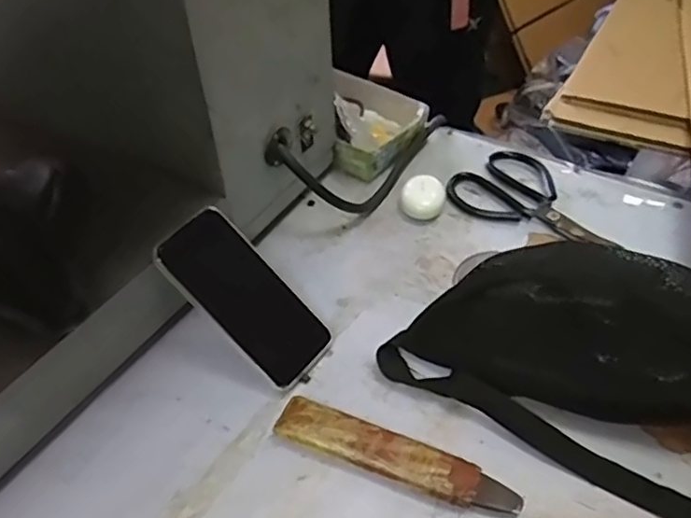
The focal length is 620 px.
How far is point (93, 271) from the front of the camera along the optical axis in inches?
19.53

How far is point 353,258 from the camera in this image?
634 millimetres

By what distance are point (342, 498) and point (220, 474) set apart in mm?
99

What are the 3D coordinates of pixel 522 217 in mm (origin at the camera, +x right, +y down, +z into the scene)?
(182, -42, 662)

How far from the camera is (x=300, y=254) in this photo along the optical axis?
0.648 m

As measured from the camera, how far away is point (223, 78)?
514mm

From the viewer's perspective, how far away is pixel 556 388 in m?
0.489

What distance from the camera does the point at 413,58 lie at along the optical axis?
114.9cm

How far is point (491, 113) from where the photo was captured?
2165 mm

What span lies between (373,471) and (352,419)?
4.6cm

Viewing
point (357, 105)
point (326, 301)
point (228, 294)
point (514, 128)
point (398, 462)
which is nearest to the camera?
point (398, 462)

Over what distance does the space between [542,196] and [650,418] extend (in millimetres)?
274

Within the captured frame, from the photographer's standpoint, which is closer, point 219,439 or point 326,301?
point 219,439

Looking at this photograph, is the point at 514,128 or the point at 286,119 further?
the point at 514,128

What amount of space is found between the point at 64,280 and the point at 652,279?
1.483 ft

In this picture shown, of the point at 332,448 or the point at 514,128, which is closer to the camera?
the point at 332,448

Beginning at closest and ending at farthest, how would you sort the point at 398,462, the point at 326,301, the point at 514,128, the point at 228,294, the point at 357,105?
the point at 398,462 → the point at 228,294 → the point at 326,301 → the point at 357,105 → the point at 514,128

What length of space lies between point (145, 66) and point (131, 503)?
1.162 ft

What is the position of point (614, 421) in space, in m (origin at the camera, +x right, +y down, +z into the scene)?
(0.203, 0.124, 0.479)

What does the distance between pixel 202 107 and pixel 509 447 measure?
364mm

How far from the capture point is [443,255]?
63.8cm

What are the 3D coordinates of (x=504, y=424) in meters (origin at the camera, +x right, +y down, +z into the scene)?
(0.122, 0.128, 0.483)

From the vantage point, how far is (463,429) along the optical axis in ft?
1.617
